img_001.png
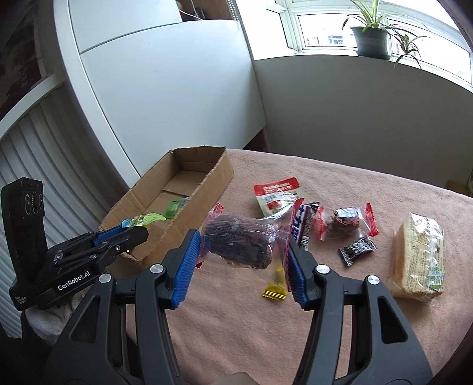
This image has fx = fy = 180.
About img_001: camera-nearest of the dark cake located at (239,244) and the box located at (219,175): the dark cake
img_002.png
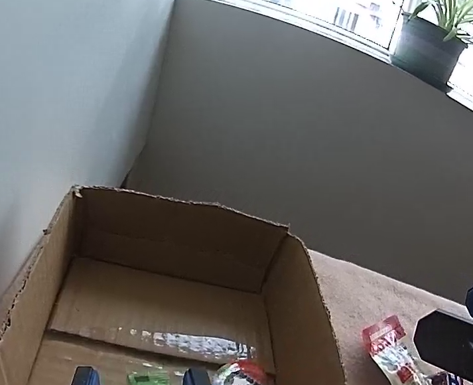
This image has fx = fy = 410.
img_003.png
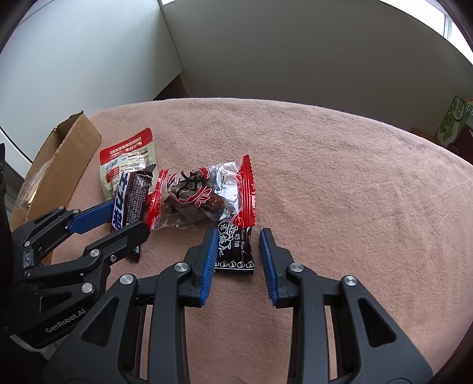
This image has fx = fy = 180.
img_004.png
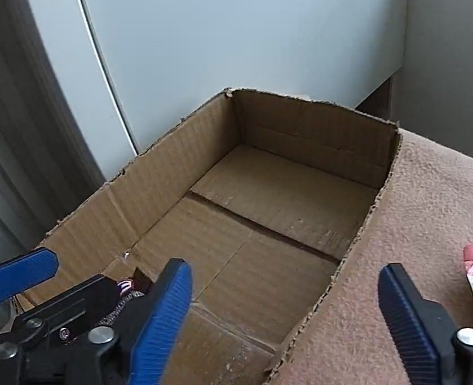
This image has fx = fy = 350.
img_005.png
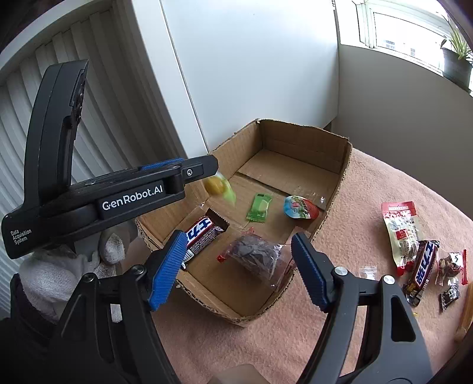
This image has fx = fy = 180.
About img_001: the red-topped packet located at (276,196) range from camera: 27.5cm
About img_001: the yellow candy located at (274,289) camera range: 18.0cm
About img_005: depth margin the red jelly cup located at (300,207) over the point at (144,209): 12.4cm
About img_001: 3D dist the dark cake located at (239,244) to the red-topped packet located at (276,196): 18.9cm
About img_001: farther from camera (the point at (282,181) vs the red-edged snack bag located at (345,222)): the point at (282,181)
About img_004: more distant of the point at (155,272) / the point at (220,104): the point at (220,104)
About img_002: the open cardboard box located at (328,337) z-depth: 21.4cm
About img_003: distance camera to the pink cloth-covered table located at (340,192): 12.7cm
